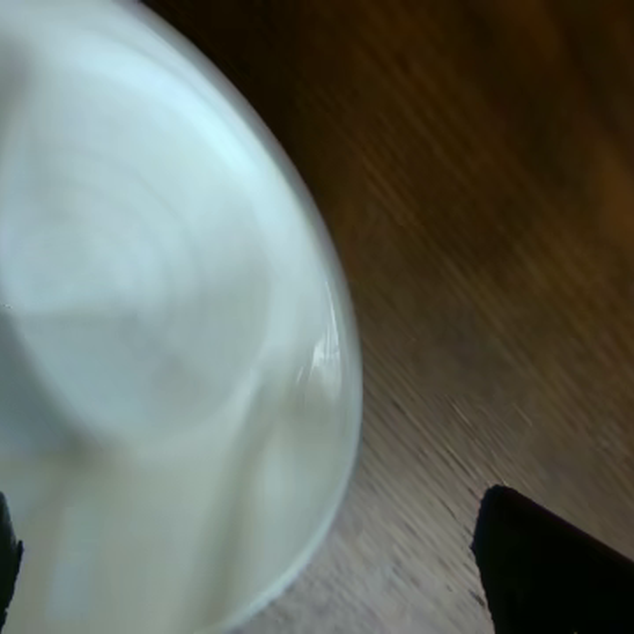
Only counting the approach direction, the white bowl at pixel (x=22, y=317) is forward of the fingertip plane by 5 cm.
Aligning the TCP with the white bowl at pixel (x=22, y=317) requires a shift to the left.
